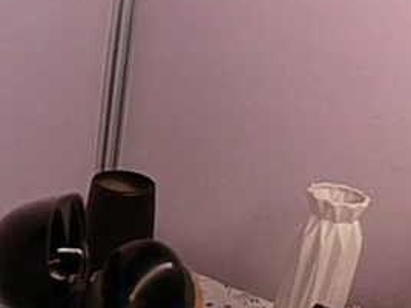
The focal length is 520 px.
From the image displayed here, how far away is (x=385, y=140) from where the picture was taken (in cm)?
70.9

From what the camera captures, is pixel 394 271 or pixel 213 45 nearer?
pixel 394 271

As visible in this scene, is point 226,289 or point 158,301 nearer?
point 158,301

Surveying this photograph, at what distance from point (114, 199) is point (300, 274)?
21.7cm

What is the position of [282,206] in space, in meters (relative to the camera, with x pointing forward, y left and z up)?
(0.802, -0.119, -0.081)

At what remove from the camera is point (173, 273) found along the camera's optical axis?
87 millimetres

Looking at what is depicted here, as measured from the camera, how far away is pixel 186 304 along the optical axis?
0.084 metres

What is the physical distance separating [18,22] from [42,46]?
0.203 ft

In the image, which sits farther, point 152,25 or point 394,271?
point 152,25

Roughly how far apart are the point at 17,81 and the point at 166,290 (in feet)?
2.204

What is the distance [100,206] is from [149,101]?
35.5 cm

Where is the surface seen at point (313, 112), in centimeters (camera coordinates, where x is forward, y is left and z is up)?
(75.2, -15.8, 5.8)

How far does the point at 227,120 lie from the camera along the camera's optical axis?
818 mm

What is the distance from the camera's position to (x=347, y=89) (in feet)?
2.365

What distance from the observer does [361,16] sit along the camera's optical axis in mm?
691

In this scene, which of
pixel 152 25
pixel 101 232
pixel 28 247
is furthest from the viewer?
pixel 152 25

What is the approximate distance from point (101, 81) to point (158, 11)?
15.4cm

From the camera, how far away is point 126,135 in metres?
0.915

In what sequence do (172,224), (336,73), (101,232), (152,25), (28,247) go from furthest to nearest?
(172,224) → (152,25) → (336,73) → (101,232) → (28,247)

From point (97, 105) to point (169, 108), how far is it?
0.408ft

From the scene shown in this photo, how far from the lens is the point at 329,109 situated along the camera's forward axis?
74.0 cm

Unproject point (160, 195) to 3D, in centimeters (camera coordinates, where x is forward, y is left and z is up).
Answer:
(90.3, 7.8, -7.2)

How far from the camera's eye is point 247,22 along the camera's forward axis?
77.0cm
